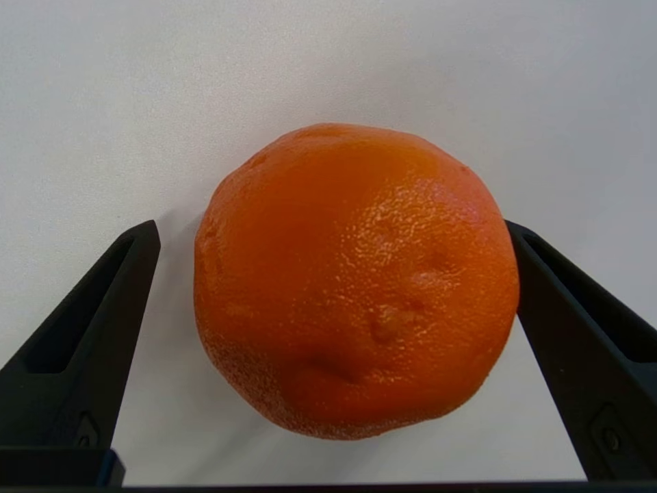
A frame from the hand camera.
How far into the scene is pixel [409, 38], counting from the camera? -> I'd say 14.2 cm.
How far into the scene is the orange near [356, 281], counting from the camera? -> I'd say 7.5 cm.
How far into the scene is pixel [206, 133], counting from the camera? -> I'd say 13.3 cm.
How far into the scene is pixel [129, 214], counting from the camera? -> I'd say 13.1 cm.
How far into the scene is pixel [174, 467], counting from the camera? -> I'd say 15.0 cm.
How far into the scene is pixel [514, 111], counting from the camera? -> I'd say 15.5 cm.
